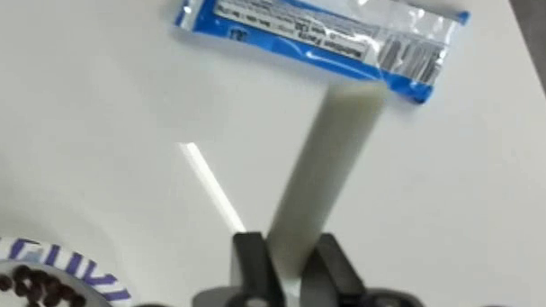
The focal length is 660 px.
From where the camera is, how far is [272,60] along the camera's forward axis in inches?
13.59

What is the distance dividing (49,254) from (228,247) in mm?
103

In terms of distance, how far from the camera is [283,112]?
1.163ft

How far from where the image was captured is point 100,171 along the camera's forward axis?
13.52 inches

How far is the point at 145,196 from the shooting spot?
1.155ft

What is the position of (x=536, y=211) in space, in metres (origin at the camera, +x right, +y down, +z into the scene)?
(0.145, 0.034, 0.399)

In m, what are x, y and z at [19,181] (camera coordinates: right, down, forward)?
(-0.135, 0.014, 0.336)

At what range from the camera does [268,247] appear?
16.0 centimetres

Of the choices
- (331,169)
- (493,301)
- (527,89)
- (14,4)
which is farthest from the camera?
(493,301)

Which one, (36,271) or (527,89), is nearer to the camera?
(36,271)

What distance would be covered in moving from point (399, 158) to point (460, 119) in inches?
1.44

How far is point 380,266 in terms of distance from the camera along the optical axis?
1.283 ft

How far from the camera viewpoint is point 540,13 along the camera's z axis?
1.146 meters

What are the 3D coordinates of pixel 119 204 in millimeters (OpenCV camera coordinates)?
(-83, 28, 350)

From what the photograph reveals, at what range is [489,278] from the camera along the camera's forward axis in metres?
0.406

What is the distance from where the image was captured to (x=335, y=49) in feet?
1.100

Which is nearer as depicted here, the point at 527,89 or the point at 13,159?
the point at 13,159

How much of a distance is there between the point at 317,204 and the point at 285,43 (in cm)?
18.0

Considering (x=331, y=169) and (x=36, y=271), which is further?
(x=36, y=271)

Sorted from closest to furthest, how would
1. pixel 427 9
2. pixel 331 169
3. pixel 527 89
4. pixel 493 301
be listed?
pixel 331 169, pixel 427 9, pixel 527 89, pixel 493 301

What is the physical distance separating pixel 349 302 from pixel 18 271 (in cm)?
26.2

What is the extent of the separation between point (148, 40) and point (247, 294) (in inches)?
8.83
